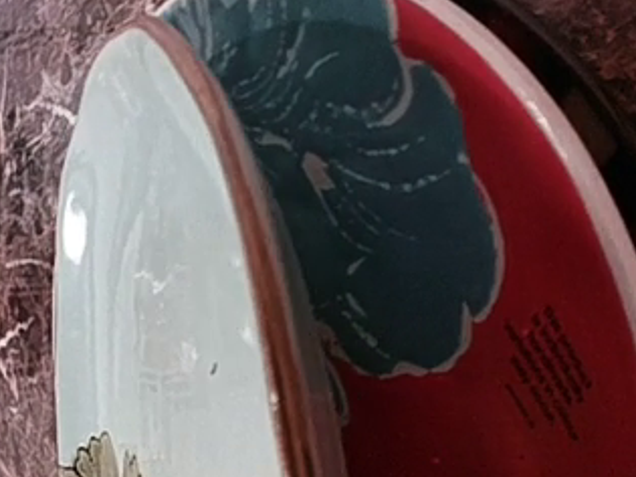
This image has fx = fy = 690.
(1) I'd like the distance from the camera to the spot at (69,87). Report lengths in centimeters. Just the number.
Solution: 31.6
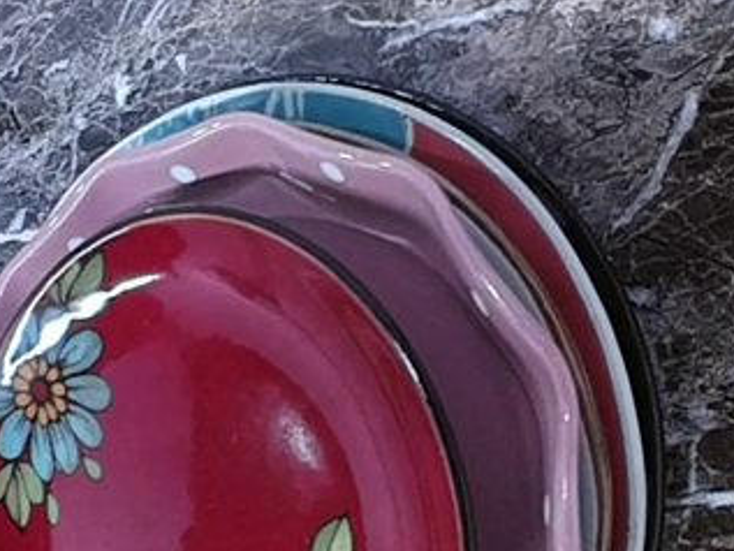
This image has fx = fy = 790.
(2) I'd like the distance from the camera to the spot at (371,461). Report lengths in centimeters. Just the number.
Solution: 15.2
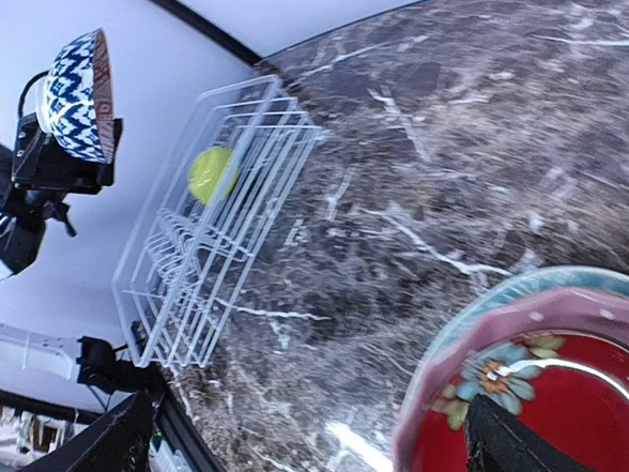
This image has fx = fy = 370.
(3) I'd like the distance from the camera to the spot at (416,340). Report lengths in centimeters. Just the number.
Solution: 29.0
